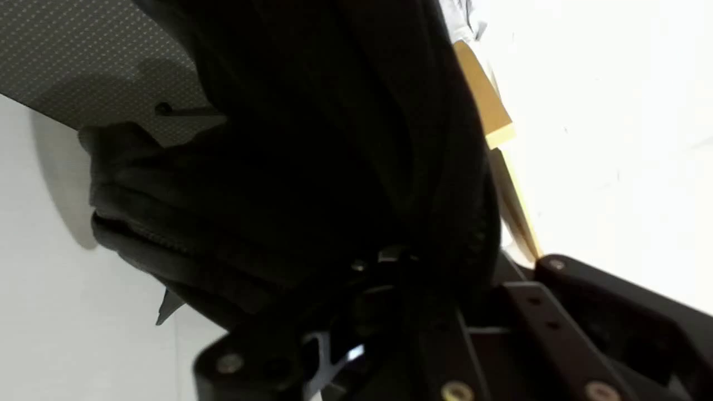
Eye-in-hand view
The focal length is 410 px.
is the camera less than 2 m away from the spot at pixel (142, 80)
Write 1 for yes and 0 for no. 1
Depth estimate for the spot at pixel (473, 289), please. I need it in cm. 12.0 cm
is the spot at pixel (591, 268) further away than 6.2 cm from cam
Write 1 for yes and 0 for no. 1
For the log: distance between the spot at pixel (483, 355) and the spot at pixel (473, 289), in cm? 3.3 cm
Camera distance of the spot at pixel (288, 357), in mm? 88 mm
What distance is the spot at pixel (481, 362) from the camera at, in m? 0.086 m
